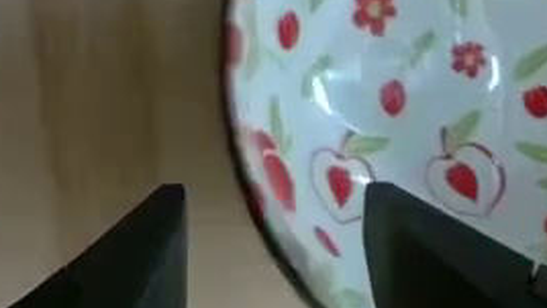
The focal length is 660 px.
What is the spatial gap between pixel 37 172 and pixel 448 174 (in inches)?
3.93

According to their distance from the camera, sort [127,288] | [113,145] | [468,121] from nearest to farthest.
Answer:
[127,288] → [113,145] → [468,121]

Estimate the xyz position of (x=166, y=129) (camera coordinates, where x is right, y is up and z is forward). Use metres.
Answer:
(-0.026, 0.006, 0.157)

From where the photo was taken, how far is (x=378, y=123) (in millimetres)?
168

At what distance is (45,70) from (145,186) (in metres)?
0.036

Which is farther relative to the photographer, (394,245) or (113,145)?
(113,145)

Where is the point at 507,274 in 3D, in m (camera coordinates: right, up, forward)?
(0.026, -0.013, 0.077)

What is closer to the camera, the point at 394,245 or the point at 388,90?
the point at 394,245

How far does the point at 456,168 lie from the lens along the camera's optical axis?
0.172 metres

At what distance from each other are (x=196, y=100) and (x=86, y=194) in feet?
0.112

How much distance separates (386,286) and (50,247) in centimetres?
8.4

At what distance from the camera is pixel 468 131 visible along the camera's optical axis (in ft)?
0.574

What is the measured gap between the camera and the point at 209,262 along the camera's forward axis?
165 mm

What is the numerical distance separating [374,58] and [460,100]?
0.089 feet

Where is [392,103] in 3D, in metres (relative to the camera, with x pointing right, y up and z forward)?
(0.030, 0.013, 0.169)

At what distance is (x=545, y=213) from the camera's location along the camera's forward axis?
0.165 metres

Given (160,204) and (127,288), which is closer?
(127,288)

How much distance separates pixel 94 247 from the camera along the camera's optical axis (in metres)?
0.081

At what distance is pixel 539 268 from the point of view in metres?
0.079

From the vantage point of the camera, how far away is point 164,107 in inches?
6.16

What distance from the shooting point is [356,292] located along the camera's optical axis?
0.432 feet

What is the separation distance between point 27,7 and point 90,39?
15mm

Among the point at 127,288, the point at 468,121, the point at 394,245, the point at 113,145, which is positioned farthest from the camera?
the point at 468,121
